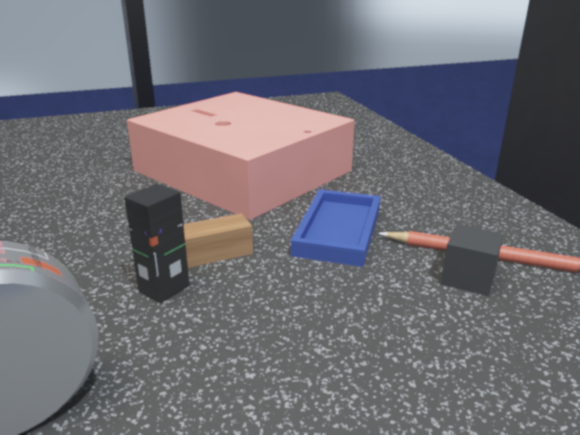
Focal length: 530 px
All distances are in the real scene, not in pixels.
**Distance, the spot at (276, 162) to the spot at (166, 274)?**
148 mm

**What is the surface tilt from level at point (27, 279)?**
52 deg

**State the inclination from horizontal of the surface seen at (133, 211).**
90 deg

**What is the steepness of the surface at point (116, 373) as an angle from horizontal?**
0 deg

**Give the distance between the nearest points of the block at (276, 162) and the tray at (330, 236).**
23 mm

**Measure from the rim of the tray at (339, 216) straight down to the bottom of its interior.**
8 mm

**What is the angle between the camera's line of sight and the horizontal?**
27 deg

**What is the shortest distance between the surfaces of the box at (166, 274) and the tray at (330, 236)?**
75 mm

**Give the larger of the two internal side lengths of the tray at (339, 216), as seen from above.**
80 mm

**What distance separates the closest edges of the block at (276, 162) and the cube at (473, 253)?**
150 mm

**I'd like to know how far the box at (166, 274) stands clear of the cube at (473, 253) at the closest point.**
161 mm

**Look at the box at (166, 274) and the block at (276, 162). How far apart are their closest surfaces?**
95 mm

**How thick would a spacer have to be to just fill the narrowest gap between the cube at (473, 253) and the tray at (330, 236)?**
52 mm

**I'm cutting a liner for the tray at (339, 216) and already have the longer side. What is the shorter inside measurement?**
41 mm

